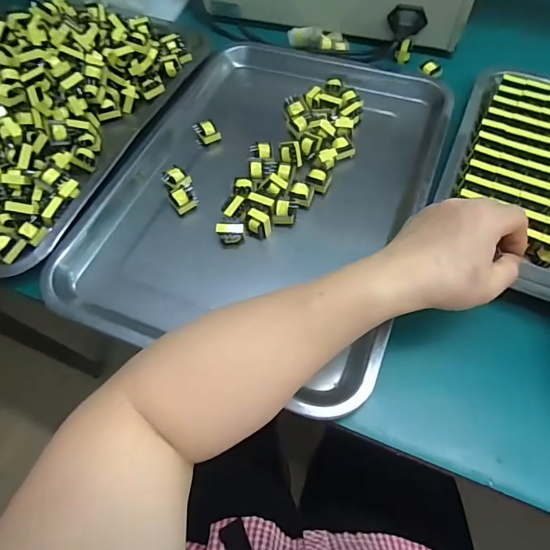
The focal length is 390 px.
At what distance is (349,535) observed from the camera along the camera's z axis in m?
0.409

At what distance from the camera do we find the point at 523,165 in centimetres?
36.9

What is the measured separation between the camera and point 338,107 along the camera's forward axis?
16.54 inches

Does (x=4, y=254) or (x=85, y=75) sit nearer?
(x=4, y=254)

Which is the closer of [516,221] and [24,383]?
[516,221]

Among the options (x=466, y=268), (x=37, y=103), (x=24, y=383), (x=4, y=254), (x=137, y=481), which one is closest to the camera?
(x=137, y=481)

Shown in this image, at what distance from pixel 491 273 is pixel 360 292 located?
8.8 centimetres

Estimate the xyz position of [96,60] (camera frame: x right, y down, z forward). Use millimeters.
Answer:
(-198, -238, 434)

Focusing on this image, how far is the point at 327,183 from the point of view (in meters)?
0.384

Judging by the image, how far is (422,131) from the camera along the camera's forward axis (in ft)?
1.351

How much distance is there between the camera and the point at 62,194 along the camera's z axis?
37.5 cm

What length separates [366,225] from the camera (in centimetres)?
36.7

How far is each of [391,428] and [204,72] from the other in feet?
1.445

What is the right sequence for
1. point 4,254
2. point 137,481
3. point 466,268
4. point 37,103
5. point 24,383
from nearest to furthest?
1. point 137,481
2. point 466,268
3. point 4,254
4. point 37,103
5. point 24,383

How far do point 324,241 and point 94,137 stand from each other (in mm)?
273

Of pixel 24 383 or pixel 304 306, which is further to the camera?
pixel 24 383

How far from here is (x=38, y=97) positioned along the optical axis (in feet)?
1.297

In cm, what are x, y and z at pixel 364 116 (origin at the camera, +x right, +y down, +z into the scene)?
(10.2, -18.0, 44.0)

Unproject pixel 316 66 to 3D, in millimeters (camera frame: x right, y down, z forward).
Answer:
(52, -261, 485)

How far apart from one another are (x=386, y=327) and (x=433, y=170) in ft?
0.562

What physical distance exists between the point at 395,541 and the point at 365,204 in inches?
13.57

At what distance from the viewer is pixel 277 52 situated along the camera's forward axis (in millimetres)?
485

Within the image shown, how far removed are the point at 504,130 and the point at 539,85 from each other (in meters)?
0.081
